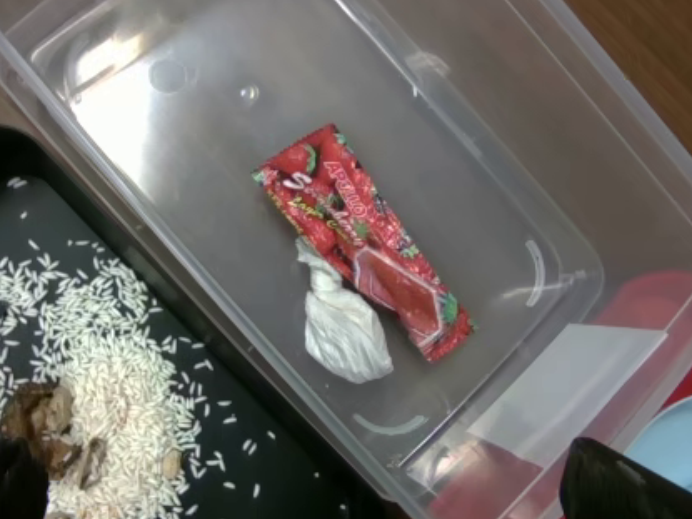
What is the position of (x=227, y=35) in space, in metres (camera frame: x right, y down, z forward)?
(-0.067, -0.125, 0.301)

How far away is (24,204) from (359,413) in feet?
0.666

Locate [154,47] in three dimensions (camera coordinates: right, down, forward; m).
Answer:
(-0.105, -0.115, 0.290)

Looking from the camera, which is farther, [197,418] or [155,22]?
[155,22]

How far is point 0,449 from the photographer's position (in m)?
0.080

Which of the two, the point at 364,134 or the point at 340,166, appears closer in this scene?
the point at 340,166

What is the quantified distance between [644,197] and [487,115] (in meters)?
0.097

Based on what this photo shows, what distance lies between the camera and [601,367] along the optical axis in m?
0.250

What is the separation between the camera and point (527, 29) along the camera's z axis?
254 mm

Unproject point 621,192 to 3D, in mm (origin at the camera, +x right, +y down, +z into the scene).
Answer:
(134, -33, 276)

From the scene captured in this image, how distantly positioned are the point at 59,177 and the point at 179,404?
12.7 centimetres

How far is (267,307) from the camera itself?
0.283 metres

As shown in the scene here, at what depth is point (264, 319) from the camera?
0.281 meters

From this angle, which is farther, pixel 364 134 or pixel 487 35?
pixel 364 134

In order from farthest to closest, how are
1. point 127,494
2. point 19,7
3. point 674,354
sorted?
point 19,7 → point 127,494 → point 674,354

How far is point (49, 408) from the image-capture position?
239 mm

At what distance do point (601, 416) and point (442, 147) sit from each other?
17.0 cm

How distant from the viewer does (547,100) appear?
270 mm

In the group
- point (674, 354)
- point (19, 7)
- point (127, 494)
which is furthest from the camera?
point (19, 7)

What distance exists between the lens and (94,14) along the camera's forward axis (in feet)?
0.930

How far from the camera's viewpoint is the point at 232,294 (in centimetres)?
27.9

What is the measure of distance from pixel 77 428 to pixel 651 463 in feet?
1.043

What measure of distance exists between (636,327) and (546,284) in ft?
0.236
